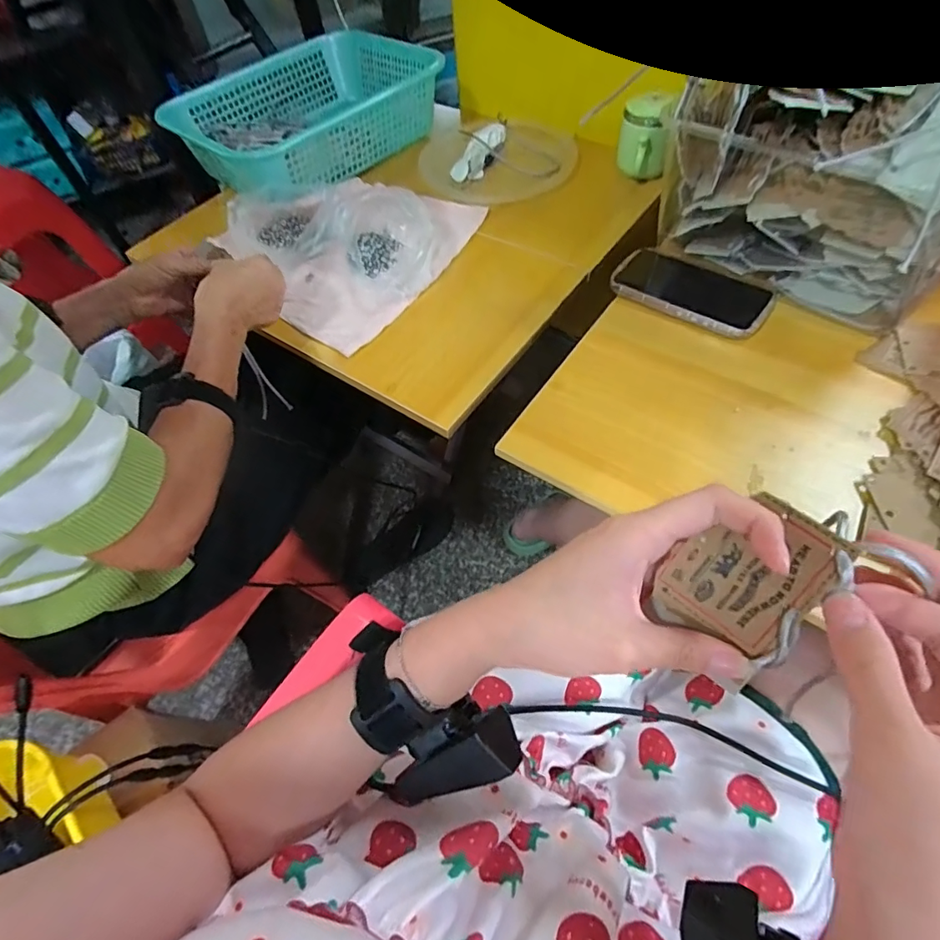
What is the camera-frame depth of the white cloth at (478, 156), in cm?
78.3
